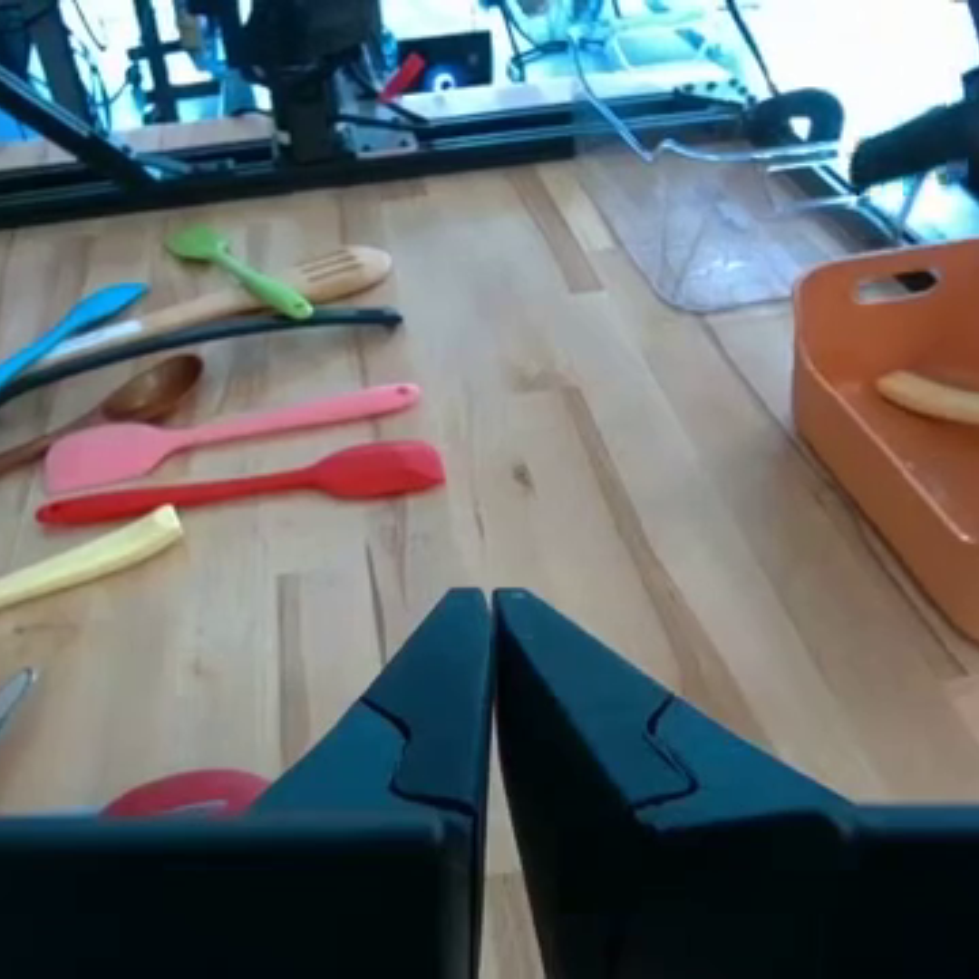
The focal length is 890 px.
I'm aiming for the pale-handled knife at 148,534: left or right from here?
The pale-handled knife at 148,534? left.
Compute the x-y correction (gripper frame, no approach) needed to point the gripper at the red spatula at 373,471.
It's 1.4 in left and 3.9 in down.
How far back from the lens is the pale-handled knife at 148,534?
The pale-handled knife at 148,534 sits about 16.8 in away.
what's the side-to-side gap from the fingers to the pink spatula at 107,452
Approximately 7.1 in left.
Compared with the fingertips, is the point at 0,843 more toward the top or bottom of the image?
The point at 0,843 is nearer the bottom of the image than the fingertips.
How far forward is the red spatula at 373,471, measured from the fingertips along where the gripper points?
13.2 in forward.
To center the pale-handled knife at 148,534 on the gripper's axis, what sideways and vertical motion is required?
You'd move 5.6 in left and 4.6 in down.
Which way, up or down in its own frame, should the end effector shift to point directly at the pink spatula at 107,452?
It's down in the gripper's frame.
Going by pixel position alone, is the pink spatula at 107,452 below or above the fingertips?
The pink spatula at 107,452 appears above the fingertips in the image.
